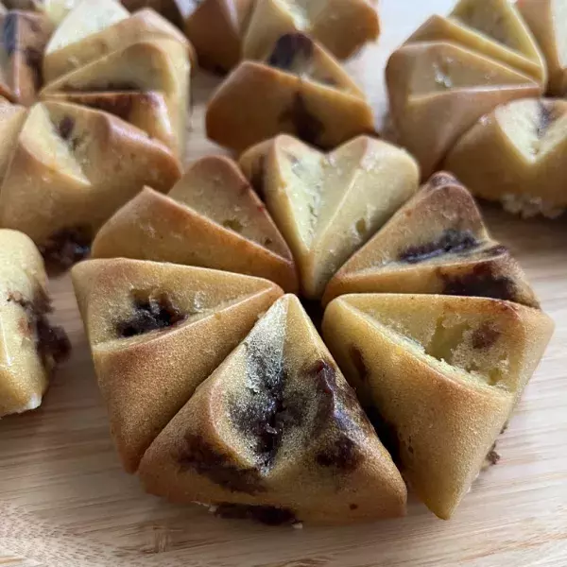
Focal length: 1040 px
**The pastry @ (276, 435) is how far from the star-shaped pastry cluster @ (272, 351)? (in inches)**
0.6

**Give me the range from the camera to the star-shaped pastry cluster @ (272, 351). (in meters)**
0.166

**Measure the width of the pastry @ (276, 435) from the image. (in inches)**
1.3

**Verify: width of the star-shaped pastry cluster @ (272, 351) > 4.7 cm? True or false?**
true

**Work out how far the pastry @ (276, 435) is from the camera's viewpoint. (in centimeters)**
15.8

